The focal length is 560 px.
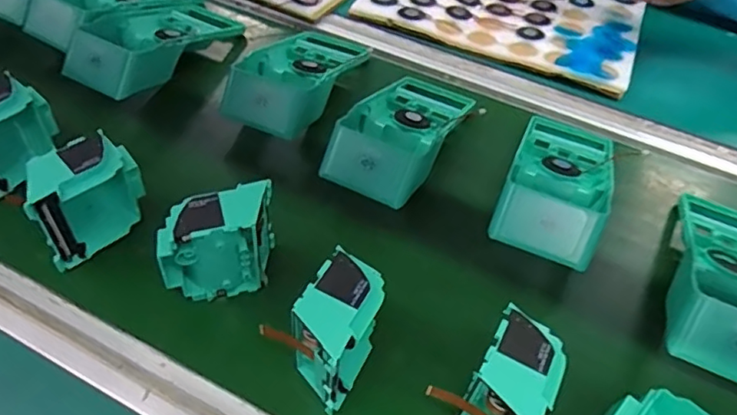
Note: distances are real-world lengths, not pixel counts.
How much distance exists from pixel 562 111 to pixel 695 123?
1.091 feet

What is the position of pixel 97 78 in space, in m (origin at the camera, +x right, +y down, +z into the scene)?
(-0.253, -0.120, 0.524)

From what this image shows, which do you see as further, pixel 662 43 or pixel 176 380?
pixel 662 43

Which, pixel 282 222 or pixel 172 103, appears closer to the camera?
pixel 282 222

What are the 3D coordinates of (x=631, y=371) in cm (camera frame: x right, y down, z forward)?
(18.8, 11.7, 40.1)

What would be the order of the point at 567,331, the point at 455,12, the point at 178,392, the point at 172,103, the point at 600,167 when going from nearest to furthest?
the point at 178,392 → the point at 567,331 → the point at 600,167 → the point at 172,103 → the point at 455,12

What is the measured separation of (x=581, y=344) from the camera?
41.2 centimetres

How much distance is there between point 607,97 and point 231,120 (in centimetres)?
40.1

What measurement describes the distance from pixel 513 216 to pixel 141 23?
44.5cm

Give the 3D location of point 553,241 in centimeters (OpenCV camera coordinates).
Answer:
(14.0, 2.6, 42.6)

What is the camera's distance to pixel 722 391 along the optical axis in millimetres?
393

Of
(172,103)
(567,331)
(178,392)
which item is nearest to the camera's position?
(178,392)

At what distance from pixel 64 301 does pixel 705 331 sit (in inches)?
17.17

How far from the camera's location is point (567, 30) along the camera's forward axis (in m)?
0.672

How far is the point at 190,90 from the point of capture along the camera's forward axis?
0.573 metres

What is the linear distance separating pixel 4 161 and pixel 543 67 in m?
0.522

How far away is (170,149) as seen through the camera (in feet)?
1.725

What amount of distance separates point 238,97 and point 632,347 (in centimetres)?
40.1

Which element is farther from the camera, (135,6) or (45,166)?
(135,6)

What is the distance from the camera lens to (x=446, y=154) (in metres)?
0.548

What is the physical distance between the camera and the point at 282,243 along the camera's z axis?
442 mm

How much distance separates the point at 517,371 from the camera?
1.005 ft

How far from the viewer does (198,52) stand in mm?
583
